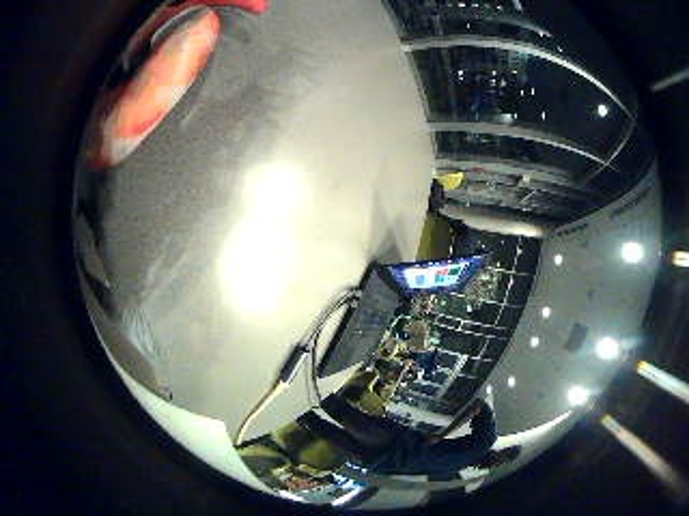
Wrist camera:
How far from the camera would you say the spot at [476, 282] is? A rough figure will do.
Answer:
155 inches
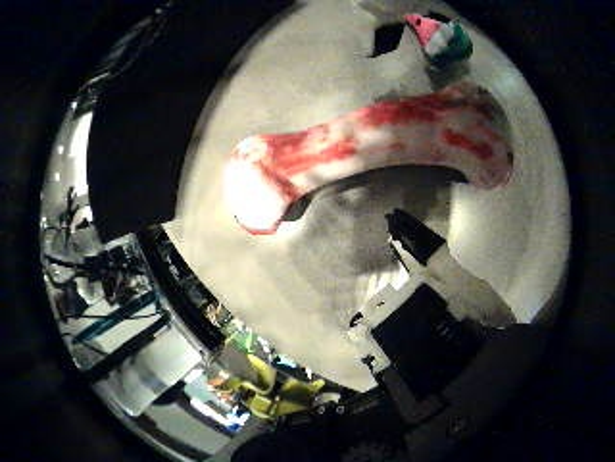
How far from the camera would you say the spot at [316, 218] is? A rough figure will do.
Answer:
4 inches
